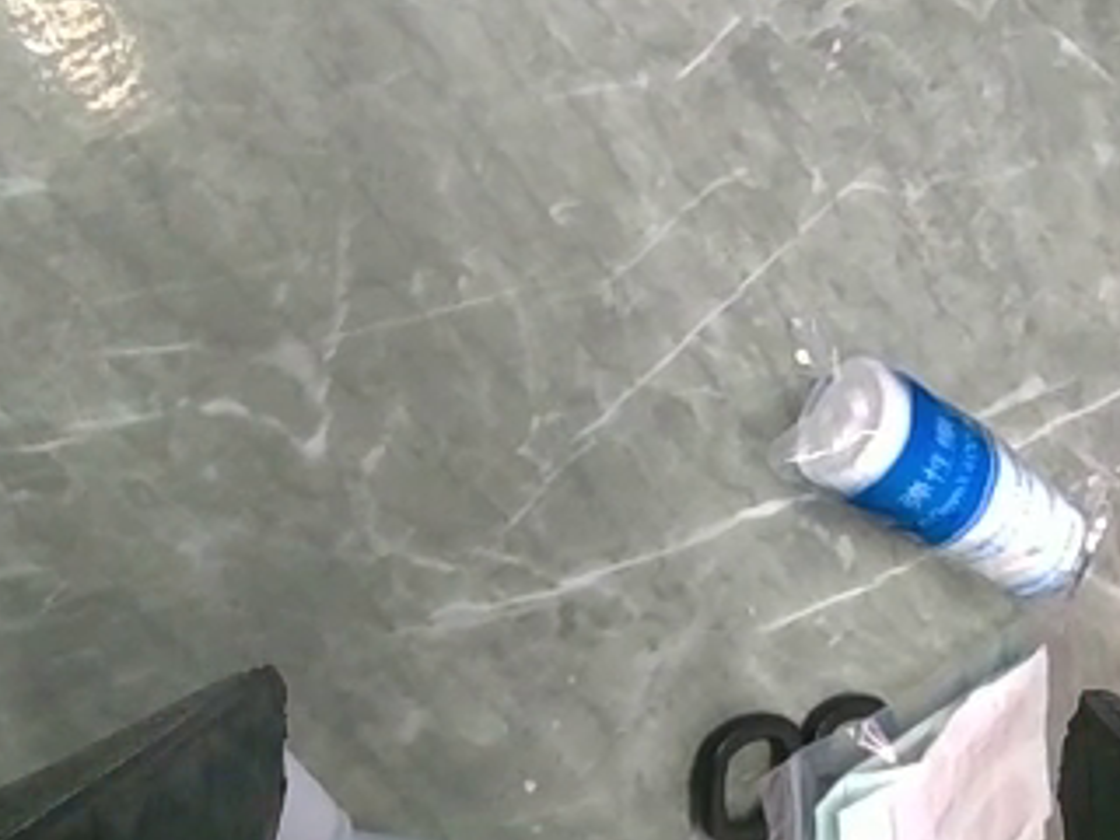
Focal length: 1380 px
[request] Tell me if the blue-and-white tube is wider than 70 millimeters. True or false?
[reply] False.
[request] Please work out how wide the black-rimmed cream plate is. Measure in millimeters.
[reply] No black-rimmed cream plate in view.
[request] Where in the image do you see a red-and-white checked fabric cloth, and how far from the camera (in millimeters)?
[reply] Not in view.
